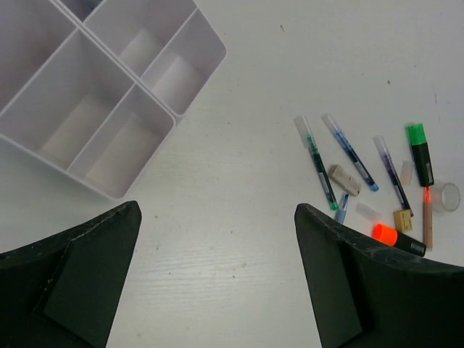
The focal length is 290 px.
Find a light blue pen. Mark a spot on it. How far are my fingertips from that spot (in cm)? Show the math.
Where the fingertips would meet: pixel (216, 208), depth ≈ 14.9 cm
Light blue pen: pixel (328, 119), depth ≈ 41.2 cm
Forward = object depth − fingertip depth = 41.2 − 14.9 = 26.3 cm
Right of the fingertips ≈ 15.2 cm
Down from the fingertips ≈ -10.0 cm
Distance = √(forward² + right² + down²) = √(26.3² + 15.2² + (-10.0)²) = 32.0 cm
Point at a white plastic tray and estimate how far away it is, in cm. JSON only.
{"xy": [96, 90], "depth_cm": 30.8}
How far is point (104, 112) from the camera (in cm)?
31.1
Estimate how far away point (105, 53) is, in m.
0.217
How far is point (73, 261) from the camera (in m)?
0.088
